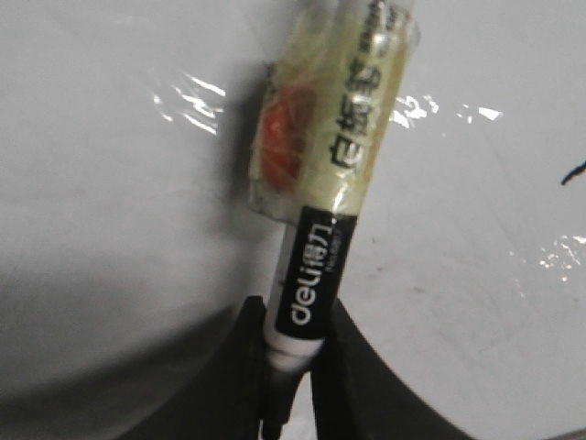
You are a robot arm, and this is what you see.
Depth to the spot at pixel x=548, y=82, please. (in mm) Somewhere near 146 millimetres.
Distance from camera to the spot at pixel x=447, y=313: does it exceed 300 millimetres? no
Find the depth of the spot at pixel x=515, y=34. (in mm) The depth is 137 millimetres.
what depth is the spot at pixel x=491, y=56 at
(in mm) Its depth is about 136 millimetres.
What's the camera's distance to the spot at pixel x=139, y=31, in mm? It's roughly 102 millimetres from the lens.
Say the depth of the spot at pixel x=162, y=100. (in mm) The camera is 108 millimetres from the spot at pixel x=162, y=100.
From this vantage point, how far off is the spot at pixel x=30, y=173, in mm? 103 millimetres or so.
